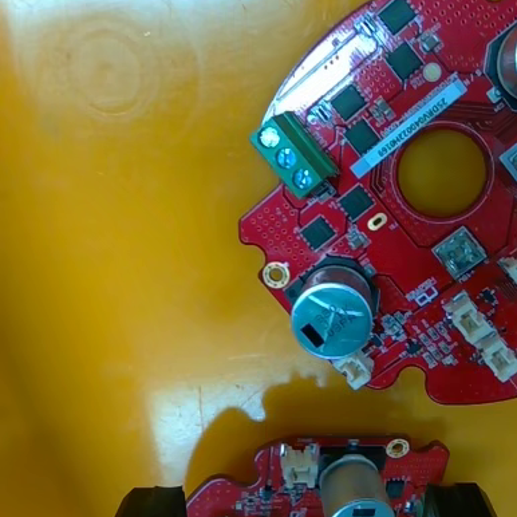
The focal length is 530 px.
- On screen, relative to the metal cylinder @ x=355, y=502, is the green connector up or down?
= up
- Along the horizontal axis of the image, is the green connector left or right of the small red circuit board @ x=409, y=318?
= left
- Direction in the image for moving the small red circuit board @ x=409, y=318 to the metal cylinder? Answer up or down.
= down
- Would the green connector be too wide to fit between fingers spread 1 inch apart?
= no
